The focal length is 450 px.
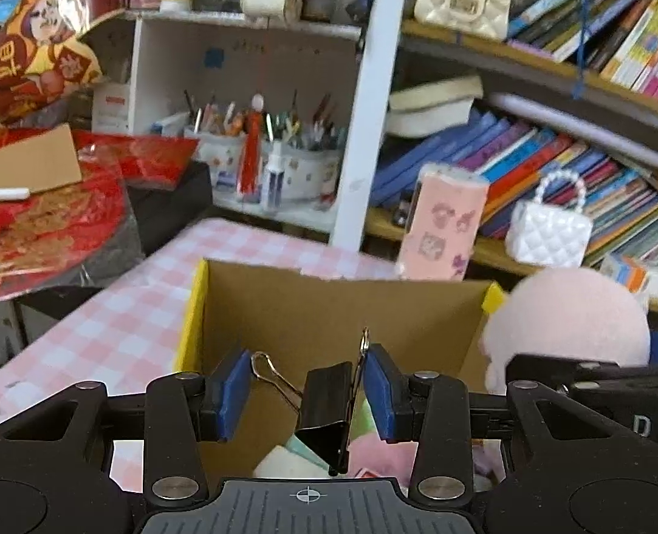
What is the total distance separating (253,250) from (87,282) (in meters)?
0.229

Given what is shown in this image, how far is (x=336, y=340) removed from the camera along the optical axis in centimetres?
36.6

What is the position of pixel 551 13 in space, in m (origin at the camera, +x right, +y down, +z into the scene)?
(0.319, -0.351, 0.509)

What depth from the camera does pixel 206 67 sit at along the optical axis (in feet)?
2.868

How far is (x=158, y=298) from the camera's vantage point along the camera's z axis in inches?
18.21

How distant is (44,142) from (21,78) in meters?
0.134

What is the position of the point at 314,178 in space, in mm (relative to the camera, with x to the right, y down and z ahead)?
(-25, -151, 769)

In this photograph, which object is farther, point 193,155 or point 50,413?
point 193,155

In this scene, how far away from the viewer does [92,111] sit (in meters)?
0.803

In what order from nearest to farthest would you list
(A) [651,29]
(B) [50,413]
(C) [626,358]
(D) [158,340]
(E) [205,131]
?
1. (B) [50,413]
2. (C) [626,358]
3. (D) [158,340]
4. (A) [651,29]
5. (E) [205,131]

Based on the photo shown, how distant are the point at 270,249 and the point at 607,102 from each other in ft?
1.855

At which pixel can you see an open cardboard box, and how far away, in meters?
[339, 313], 0.354 meters

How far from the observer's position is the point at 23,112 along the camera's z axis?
657 mm

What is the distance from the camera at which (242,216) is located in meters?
0.782

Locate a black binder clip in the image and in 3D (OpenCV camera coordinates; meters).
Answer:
(330, 413), at (0.001, 0.045, 0.134)

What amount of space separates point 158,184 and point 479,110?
485 millimetres

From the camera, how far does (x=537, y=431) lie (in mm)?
75

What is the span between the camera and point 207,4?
0.648 m

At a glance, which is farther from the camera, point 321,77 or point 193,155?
point 321,77
